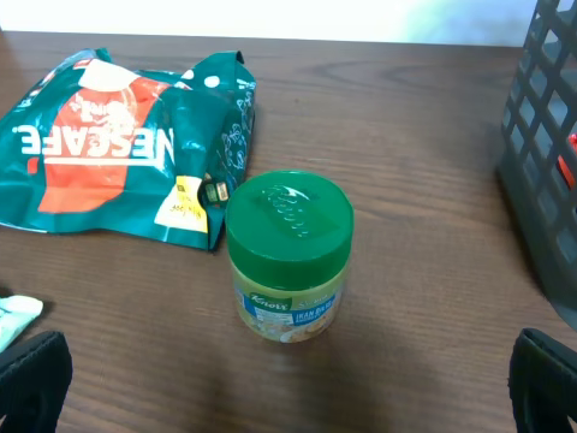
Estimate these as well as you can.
Relative to the camera, the spot at pixel (397, 221) sits at a depth of 31.3 cm.
The straight-line distance between the spot at pixel (19, 188) and the spot at pixel (70, 21) is 43.5 cm.
From the camera, the spot at pixel (248, 58) is more distant than the spot at pixel (19, 188) by 24.0 cm.
Subtracting the depth of the spot at pixel (375, 401) from that of the spot at pixel (117, 164) gives 6.5 cm.
For the spot at pixel (242, 403) versus the spot at pixel (70, 21), the deeper object is the spot at pixel (70, 21).
The actual distance between the spot at pixel (242, 403) and the spot at pixel (117, 164) is close to 18.8 cm.
The direct distance between the spot at pixel (397, 221) and the spot at pixel (375, 401) works out to 14.2 cm.
